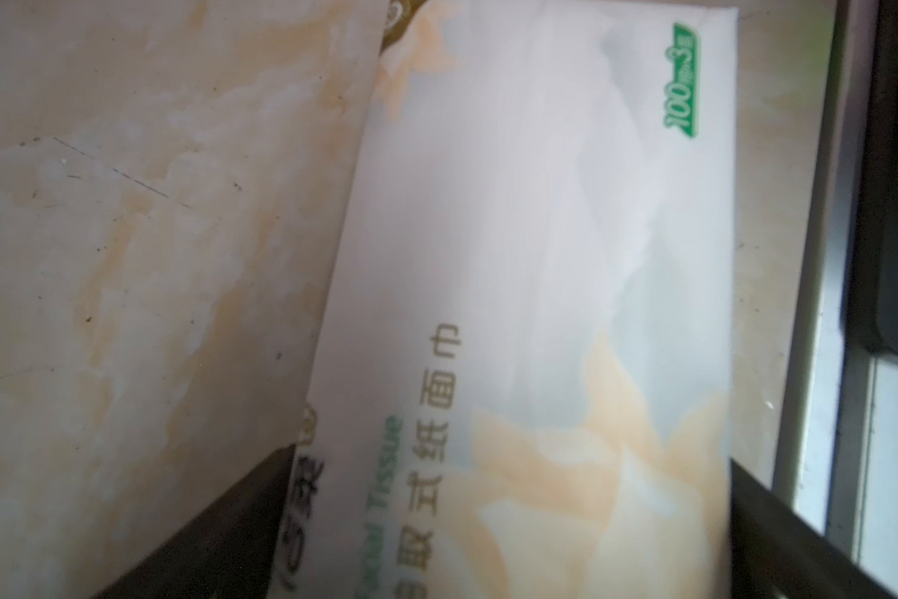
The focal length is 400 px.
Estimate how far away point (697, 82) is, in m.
0.09
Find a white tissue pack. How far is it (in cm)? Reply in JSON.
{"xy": [509, 465], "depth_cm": 7.1}
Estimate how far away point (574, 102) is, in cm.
9.1
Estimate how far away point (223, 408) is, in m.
0.13
